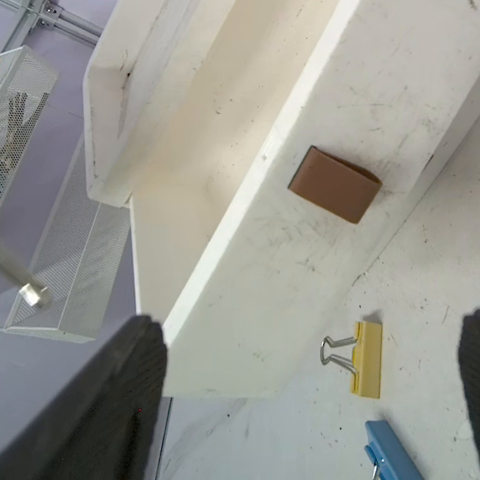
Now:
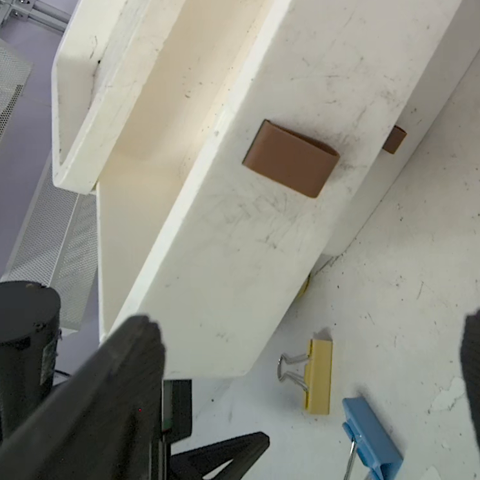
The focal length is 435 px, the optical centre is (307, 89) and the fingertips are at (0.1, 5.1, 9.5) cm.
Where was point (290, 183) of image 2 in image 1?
[333, 208]
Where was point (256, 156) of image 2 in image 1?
[301, 181]
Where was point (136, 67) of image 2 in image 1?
[174, 85]
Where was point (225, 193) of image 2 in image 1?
[270, 216]
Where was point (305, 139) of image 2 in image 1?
[349, 165]
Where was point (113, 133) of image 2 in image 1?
[149, 150]
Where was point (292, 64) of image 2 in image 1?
[340, 93]
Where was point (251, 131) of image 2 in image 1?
[298, 157]
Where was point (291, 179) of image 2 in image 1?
[334, 204]
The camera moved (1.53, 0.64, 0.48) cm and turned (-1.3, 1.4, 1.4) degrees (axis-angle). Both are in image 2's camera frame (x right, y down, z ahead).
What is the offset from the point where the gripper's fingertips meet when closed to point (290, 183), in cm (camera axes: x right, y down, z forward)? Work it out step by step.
Same point in image 1: (333, 208)
Lens distortion: small
Corrected for the turn = (333, 208) rotated by (1.3, -1.4, -1.4) degrees = (325, 197)
Disparity in x = 325 - 290 = 35 px
Pixels from centre = 325 - 307 = 18 px
Depth = (focal length * move right - pixels from centre * move ahead) / disparity = (435 * 1.53 - 18 * 0.48) / 35 = (665.55 - 8.64) / 35 = 656.91 / 35 = 18.8 cm
Right of the camera ~ -0.7 cm
Down from the camera ~ 3.8 cm
Offset = (right, down, depth) - fingertips = (-0.7, 3.8, 18.8) - (0.1, 5.1, 9.5) = (-0.8, -1.3, 9.3) cm
Is that point where the fingertips would close? no
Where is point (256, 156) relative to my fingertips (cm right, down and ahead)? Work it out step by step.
Same point in image 1: (301, 181)
Lens distortion: small
Corrected for the turn = (301, 181) rotated by (1.3, -1.4, -1.4) degrees = (293, 171)
Disparity in x = 293 - 256 = 37 px
Pixels from centre = 293 - 307 = -14 px
Depth = (focal length * move right - pixels from centre * move ahead) / disparity = (435 * 1.53 - (-14) * 0.48) / 37 = (665.55 - (-6.72)) / 37 = 672.27 / 37 = 18.2 cm
Right of the camera ~ -2.1 cm
Down from the camera ~ 2.6 cm
Offset = (right, down, depth) - fingertips = (-2.1, 2.6, 18.2) - (0.1, 5.1, 9.5) = (-2.2, -2.5, 8.7) cm
Is that point where the fingertips would close? no
